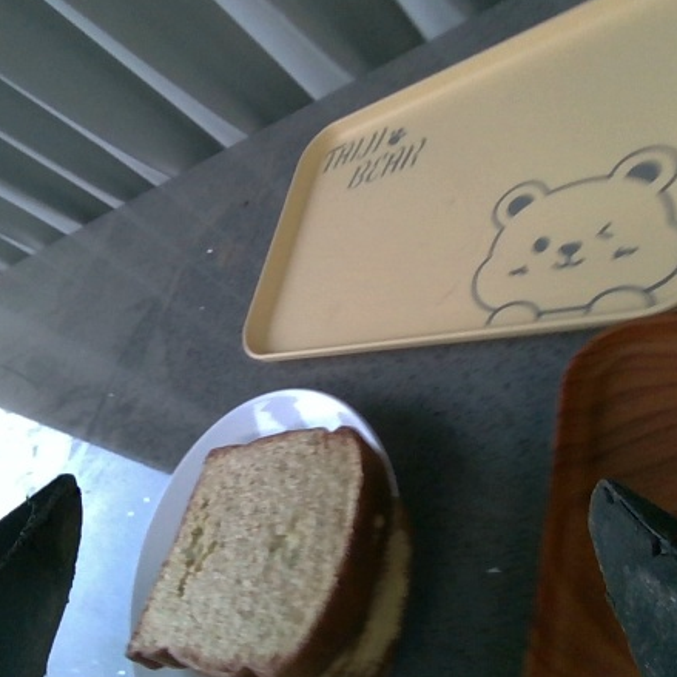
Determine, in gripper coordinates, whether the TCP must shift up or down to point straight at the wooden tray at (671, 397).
down
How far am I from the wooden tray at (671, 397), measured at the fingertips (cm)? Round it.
20
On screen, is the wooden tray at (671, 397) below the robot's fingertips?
no
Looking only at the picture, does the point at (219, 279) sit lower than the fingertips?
no
